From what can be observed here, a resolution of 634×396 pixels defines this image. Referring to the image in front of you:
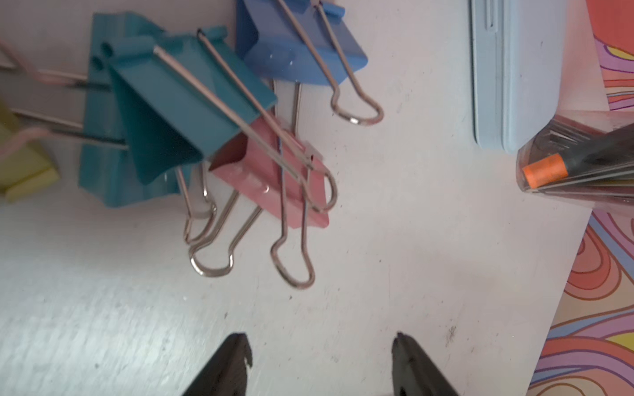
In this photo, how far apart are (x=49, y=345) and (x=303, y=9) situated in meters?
0.15

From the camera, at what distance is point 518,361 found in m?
0.46

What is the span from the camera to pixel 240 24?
0.11 meters

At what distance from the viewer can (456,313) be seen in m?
0.29

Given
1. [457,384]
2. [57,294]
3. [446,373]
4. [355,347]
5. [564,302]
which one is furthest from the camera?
[564,302]

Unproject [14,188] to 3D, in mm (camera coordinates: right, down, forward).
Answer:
(-86, -3, 85)

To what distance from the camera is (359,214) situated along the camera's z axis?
0.18m

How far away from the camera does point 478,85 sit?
21.4 cm

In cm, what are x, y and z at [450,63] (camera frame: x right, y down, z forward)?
(9.2, -8.7, 20.0)

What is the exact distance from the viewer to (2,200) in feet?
0.28

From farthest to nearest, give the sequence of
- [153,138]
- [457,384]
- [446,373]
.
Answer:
[457,384]
[446,373]
[153,138]

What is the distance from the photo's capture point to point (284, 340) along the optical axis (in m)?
0.17

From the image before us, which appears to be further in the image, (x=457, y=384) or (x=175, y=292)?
(x=457, y=384)

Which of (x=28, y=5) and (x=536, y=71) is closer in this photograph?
(x=28, y=5)

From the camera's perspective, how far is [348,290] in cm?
19.3

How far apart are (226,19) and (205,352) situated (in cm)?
13.7

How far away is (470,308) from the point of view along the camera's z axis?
1.020 feet

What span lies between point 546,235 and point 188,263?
0.46m

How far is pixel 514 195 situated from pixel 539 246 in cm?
13.7

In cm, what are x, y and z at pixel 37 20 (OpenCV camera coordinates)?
(-8.1, -4.8, 8.4)

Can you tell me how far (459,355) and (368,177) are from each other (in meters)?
0.25

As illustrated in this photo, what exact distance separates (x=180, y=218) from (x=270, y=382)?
10.7cm

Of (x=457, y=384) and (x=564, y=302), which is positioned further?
(x=564, y=302)
